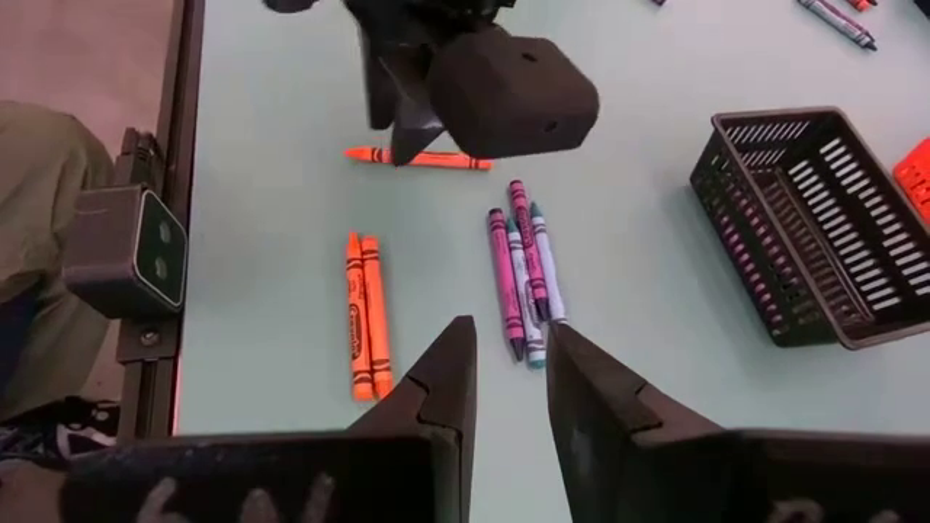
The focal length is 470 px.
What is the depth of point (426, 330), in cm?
24.2
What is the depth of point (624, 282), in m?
0.280
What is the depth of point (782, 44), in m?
0.438
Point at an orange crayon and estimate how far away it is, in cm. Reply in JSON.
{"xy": [369, 244], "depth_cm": 25.2}
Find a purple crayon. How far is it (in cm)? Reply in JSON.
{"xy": [512, 318], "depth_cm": 24.8}
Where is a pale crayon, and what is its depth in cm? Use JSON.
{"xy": [520, 275], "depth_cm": 26.2}
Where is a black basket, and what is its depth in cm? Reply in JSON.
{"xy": [821, 230], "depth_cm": 32.6}
